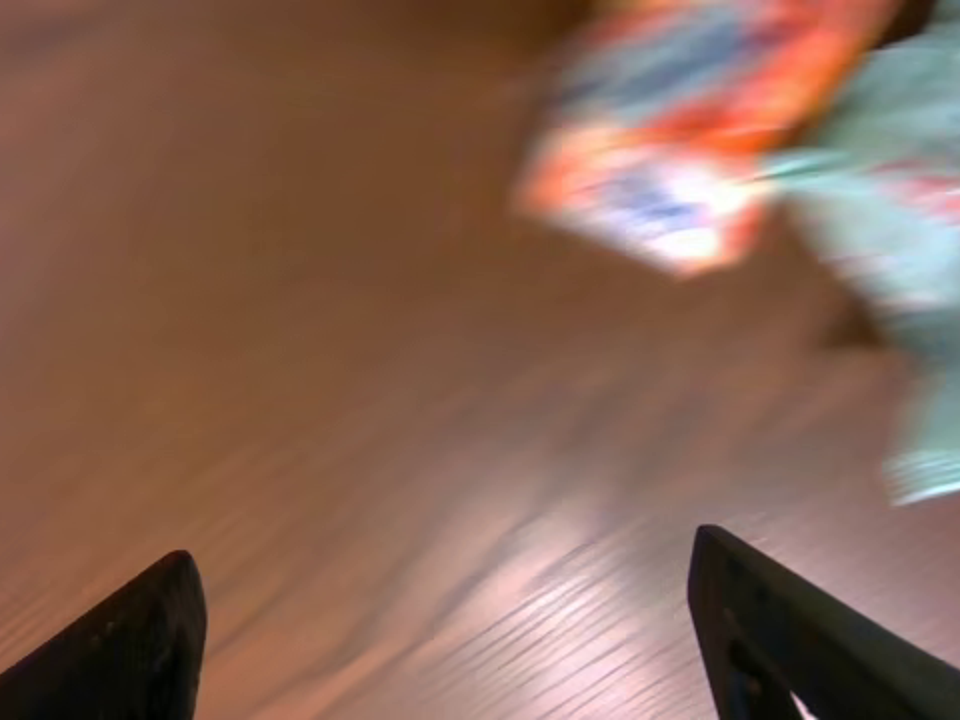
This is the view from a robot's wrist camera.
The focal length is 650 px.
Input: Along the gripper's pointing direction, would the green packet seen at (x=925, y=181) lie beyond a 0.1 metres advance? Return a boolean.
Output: false
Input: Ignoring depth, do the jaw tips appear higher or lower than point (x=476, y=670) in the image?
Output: The jaw tips are higher in the image.
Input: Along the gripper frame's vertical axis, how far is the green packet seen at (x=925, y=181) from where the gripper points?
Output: The gripper should go 0.047 metres up.
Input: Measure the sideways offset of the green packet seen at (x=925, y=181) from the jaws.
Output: Something like 0.110 metres right.
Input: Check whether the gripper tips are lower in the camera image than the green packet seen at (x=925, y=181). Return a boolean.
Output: True.
